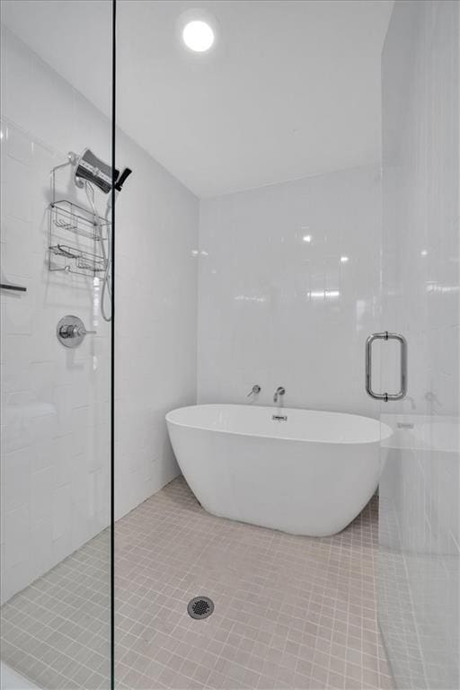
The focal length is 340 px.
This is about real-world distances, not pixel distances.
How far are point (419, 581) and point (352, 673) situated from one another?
2.07ft

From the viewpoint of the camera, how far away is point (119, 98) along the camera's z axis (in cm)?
201

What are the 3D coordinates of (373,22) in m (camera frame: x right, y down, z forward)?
(0.64, -1.45, 1.54)

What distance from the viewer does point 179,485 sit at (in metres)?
2.85

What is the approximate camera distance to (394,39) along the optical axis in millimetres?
1312

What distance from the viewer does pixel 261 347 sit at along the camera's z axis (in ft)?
10.3

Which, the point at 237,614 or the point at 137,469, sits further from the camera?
the point at 137,469

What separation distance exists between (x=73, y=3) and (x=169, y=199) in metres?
1.47

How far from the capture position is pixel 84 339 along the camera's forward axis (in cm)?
145

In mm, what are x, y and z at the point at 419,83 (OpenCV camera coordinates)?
(569, -787, 1033)

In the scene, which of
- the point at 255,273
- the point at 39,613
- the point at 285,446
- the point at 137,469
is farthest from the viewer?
the point at 255,273

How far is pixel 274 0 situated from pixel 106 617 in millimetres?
2391

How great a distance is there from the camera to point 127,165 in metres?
2.42

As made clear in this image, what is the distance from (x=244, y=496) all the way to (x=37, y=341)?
152 cm

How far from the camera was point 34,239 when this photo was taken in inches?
56.4

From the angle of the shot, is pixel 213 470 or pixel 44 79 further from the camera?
pixel 213 470

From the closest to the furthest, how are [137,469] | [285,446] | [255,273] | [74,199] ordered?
[74,199] → [285,446] → [137,469] → [255,273]

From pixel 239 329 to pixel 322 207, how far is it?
4.19 ft

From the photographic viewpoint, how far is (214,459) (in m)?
2.22

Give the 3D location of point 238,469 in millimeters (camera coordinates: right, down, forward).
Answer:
(54, 781, 2158)

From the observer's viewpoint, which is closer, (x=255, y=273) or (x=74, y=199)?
(x=74, y=199)

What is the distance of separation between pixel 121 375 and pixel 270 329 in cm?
138

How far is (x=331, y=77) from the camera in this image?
6.10ft
